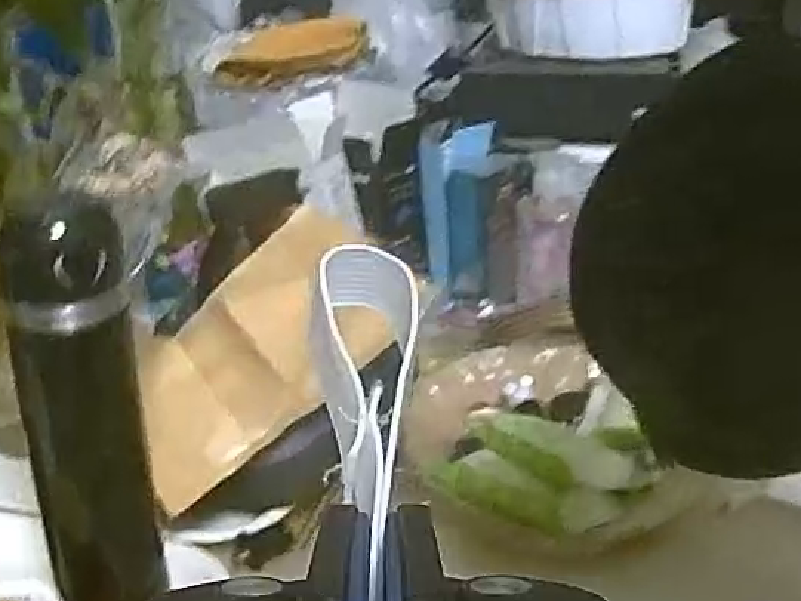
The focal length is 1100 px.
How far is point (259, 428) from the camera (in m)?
0.608
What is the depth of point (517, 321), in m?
0.830
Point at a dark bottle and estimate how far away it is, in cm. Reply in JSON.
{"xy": [64, 259], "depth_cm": 48.4}
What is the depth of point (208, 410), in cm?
61.3
